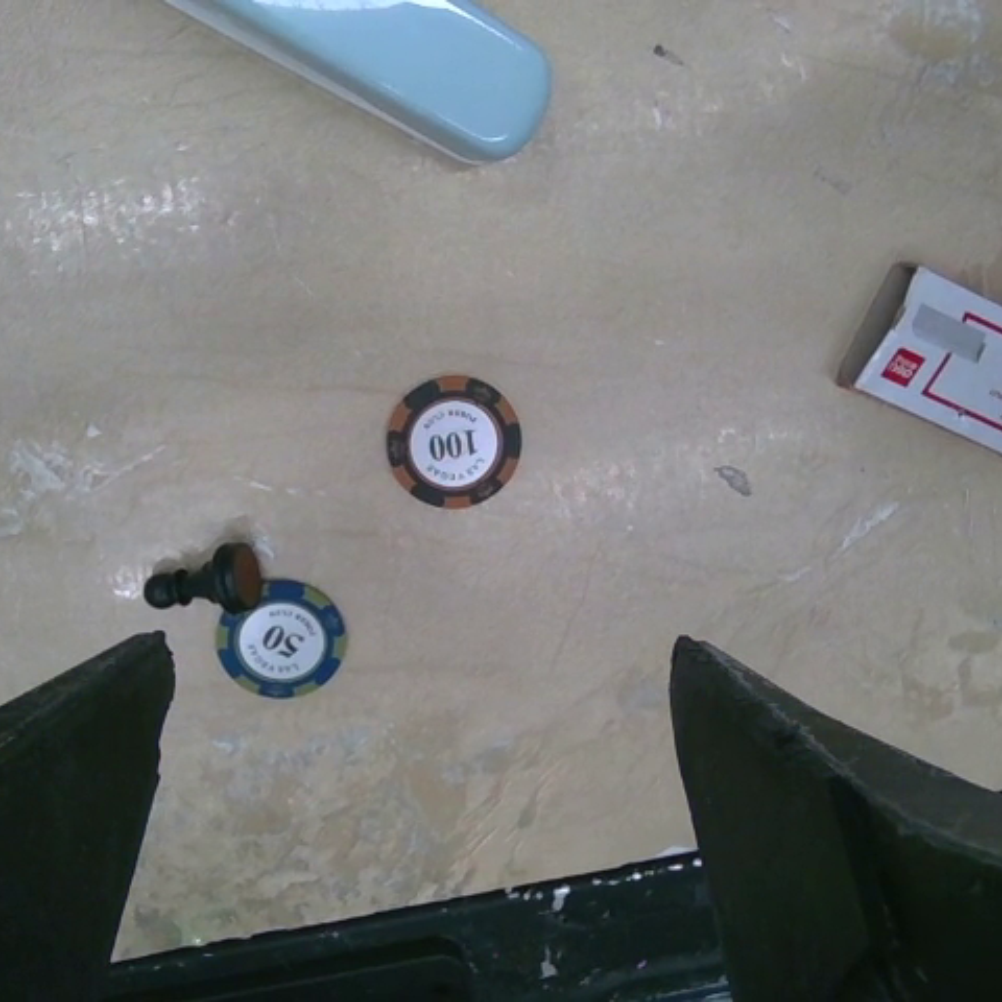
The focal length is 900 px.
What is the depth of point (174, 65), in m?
0.228
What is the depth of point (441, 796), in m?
0.306
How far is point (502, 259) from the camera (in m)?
0.253
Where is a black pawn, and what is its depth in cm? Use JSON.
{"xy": [224, 583], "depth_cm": 25.4}
